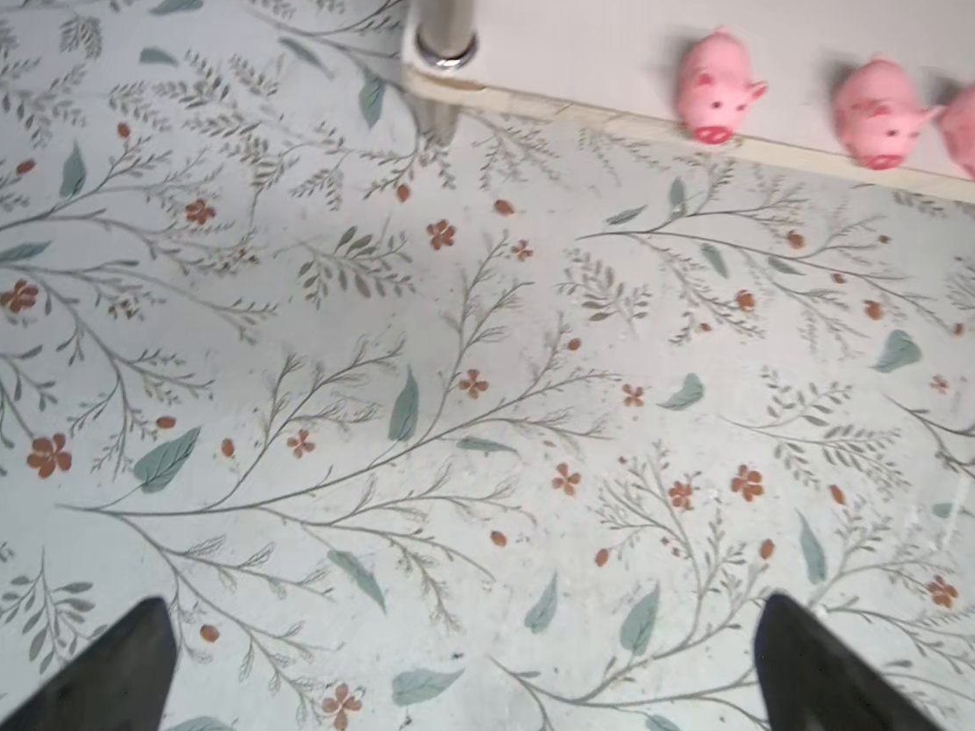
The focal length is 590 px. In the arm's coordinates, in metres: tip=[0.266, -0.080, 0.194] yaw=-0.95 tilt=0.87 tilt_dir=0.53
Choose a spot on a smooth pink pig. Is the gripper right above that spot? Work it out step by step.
Smooth pink pig: pixel (877, 108)
Going straight down, the gripper lands at: (414, 586)
Error right in the image ~ 0.203 m
Error up in the image ~ 0.188 m
Image right, in the arm's axes = (cos(yaw), sin(yaw)) = (cos(-0.95), sin(-0.95)) = (0.582, -0.813)
Image up, in the arm's axes = (-sin(yaw), cos(yaw)) = (0.813, 0.582)
Move = error right * image right + error up * image up = 0.203 * (0.582, -0.813) + 0.188 * (0.813, 0.582) = (0.271, -0.056) m
Goal = tip + move = (0.266, -0.080) + (0.271, -0.056) = (0.537, -0.136) m
Length of the move = sqrt(0.271**2 + (-0.056)**2) = 0.277 m
Lined up (within 0.02 m)? 0.277 >= 0.02, so no
